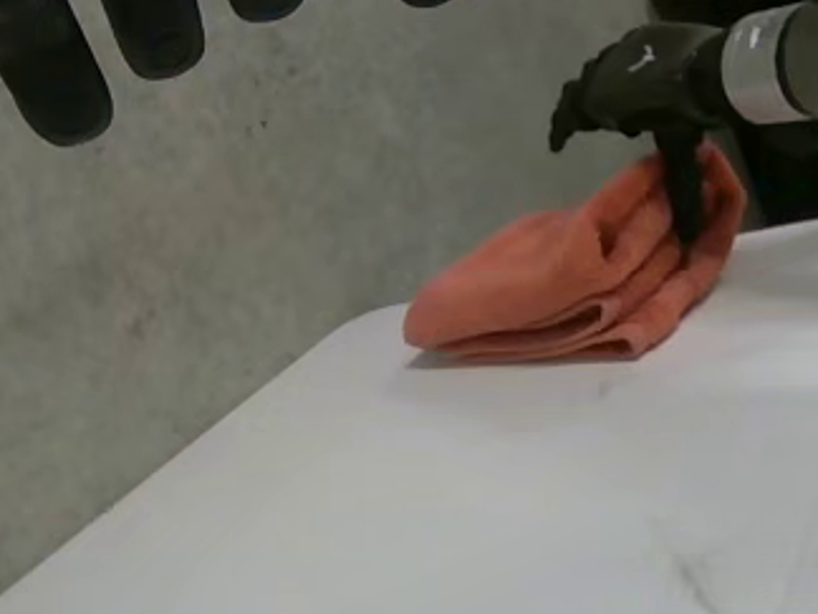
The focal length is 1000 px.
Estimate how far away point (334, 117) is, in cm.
103.5
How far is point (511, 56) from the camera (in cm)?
132.9
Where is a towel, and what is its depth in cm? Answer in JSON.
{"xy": [597, 279], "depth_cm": 61.8}
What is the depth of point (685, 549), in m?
0.422
